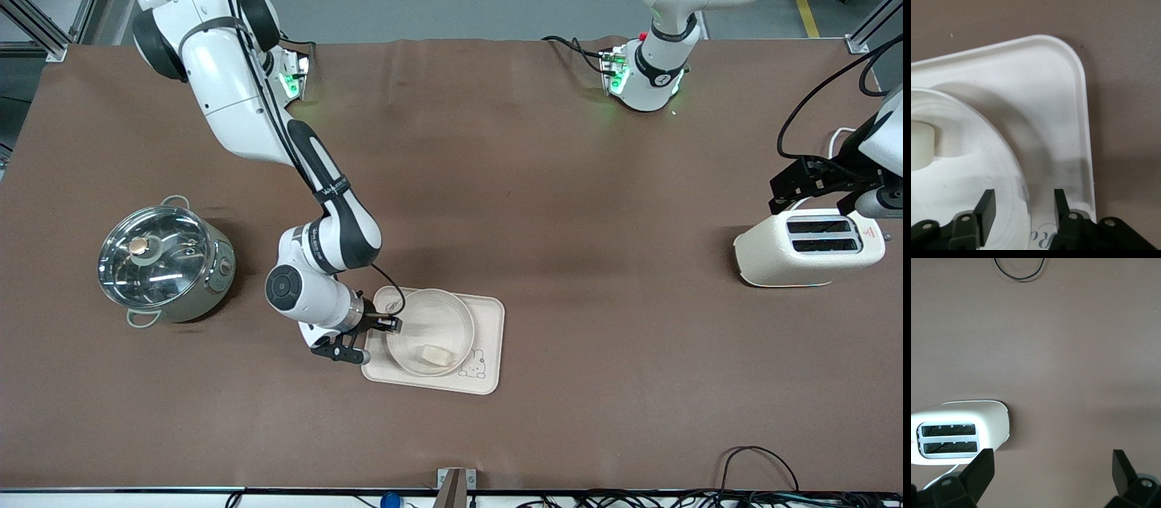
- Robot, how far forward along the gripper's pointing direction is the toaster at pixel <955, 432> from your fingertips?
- 0.312 m
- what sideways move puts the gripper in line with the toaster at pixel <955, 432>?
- Left 0.256 m
